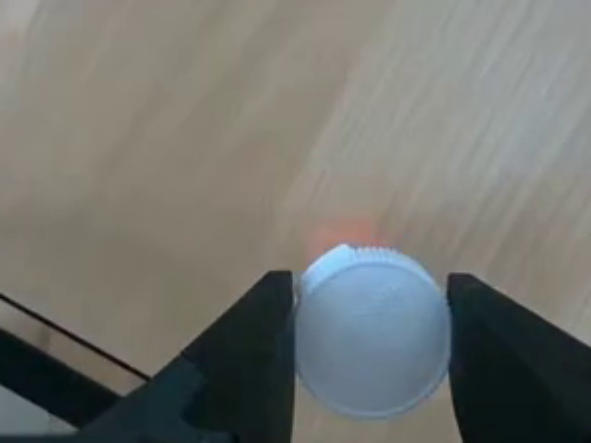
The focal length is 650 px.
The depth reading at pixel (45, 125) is 167 mm.
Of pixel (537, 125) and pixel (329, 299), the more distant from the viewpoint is pixel (537, 125).
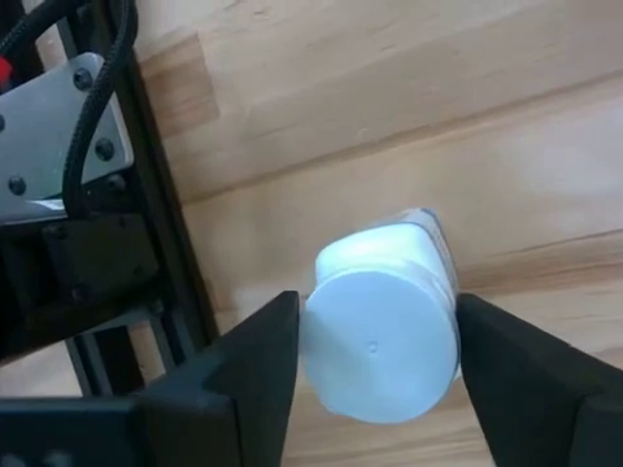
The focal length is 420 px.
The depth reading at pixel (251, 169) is 180 mm.
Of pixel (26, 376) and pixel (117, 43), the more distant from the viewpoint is pixel (26, 376).
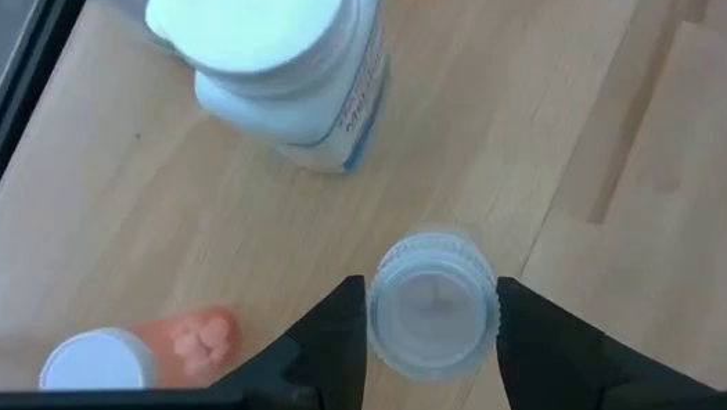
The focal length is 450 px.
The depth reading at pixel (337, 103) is 108 mm.
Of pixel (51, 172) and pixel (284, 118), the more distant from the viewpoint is pixel (51, 172).
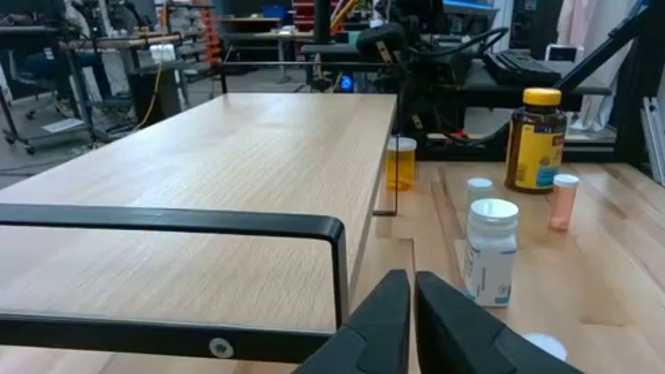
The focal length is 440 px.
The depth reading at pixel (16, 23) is 3085 mm.
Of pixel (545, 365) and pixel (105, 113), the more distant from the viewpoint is pixel (105, 113).
